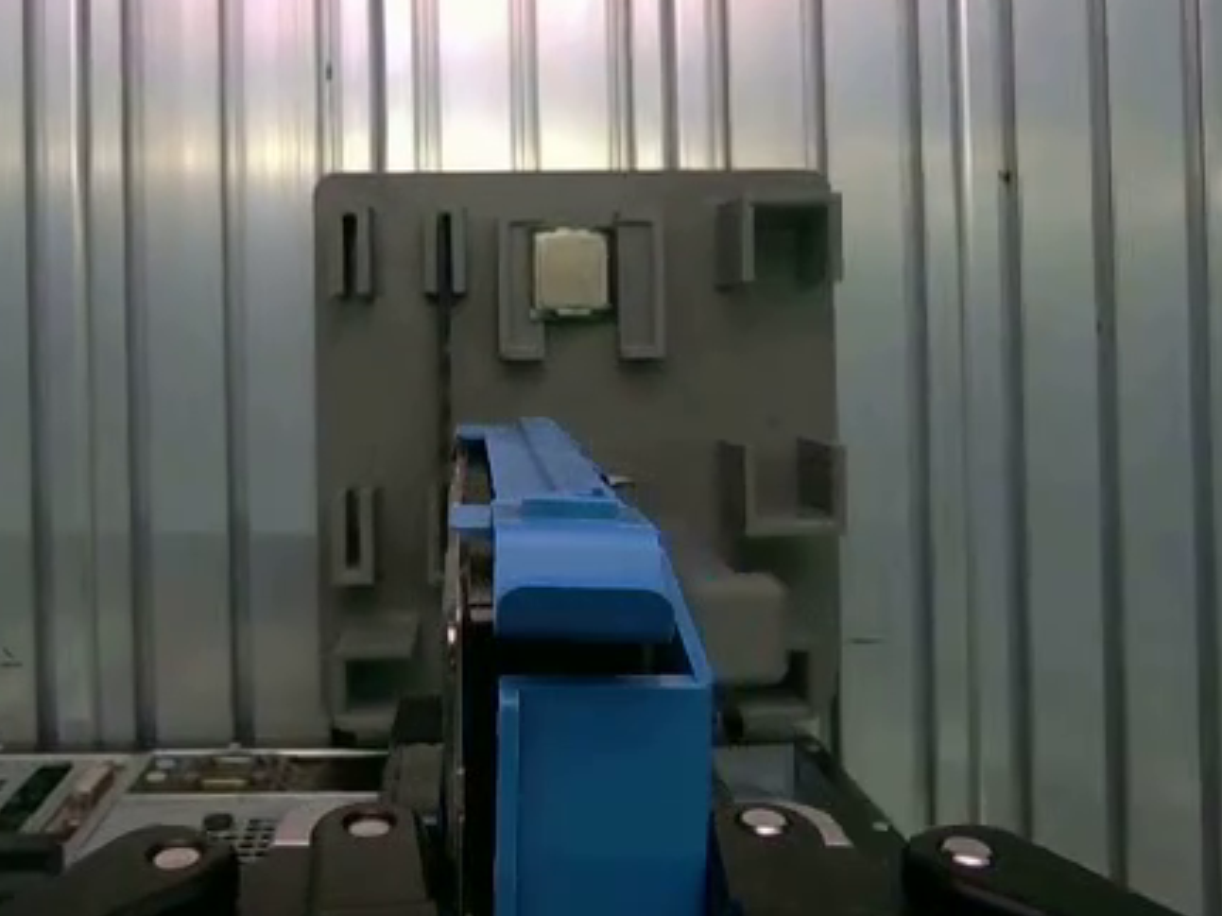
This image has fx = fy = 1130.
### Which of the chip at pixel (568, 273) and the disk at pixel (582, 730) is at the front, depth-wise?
the disk

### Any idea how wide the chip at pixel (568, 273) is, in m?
0.029 m

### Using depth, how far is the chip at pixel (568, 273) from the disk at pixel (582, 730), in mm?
338 mm

